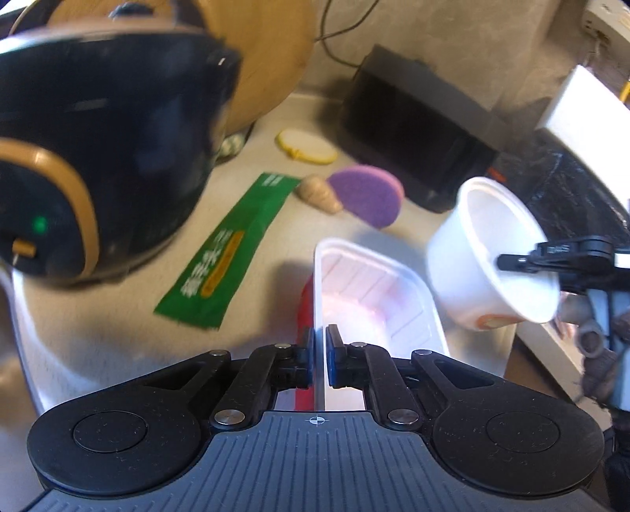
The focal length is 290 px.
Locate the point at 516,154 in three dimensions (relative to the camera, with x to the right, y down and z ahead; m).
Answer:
(0.534, -0.272, 0.615)

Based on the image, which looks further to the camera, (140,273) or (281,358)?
(140,273)

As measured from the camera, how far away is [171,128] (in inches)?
5.40

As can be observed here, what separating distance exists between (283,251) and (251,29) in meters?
0.301

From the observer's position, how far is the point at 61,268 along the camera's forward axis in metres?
0.131

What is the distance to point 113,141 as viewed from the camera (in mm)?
110

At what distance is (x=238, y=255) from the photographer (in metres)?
0.251

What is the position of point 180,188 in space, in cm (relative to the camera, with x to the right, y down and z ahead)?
(-8.9, -4.6, 17.7)

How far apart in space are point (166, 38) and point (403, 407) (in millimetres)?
176

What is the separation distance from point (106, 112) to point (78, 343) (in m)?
0.161

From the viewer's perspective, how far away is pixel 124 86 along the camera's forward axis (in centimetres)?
9.7

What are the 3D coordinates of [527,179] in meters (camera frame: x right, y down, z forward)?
(0.468, -0.173, 0.512)

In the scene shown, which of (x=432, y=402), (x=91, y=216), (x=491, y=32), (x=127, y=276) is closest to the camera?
(x=432, y=402)

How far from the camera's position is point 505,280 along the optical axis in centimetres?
26.1

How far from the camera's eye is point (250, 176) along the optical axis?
384mm

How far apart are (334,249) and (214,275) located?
101mm

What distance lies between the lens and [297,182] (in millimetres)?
371

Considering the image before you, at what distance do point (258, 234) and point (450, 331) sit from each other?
0.787 feet

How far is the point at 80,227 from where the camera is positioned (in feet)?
0.388

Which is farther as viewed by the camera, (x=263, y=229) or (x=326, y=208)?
(x=326, y=208)

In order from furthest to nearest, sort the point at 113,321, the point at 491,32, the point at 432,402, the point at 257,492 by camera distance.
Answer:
the point at 491,32 > the point at 113,321 > the point at 432,402 > the point at 257,492

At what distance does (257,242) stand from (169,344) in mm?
125
